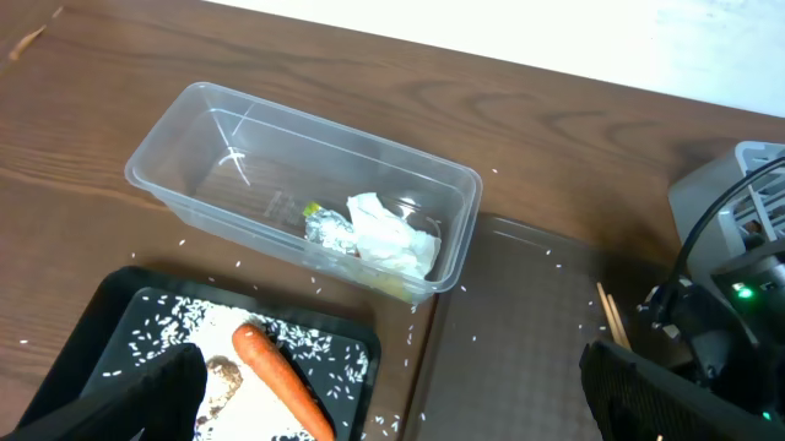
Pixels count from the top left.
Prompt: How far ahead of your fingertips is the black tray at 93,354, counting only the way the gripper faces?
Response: 20.4 centimeters

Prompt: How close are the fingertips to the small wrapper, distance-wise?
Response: 34.4 centimeters

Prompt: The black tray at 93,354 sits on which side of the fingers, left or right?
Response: Left

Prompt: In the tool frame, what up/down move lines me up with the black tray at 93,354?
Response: Down: 20.3 centimeters

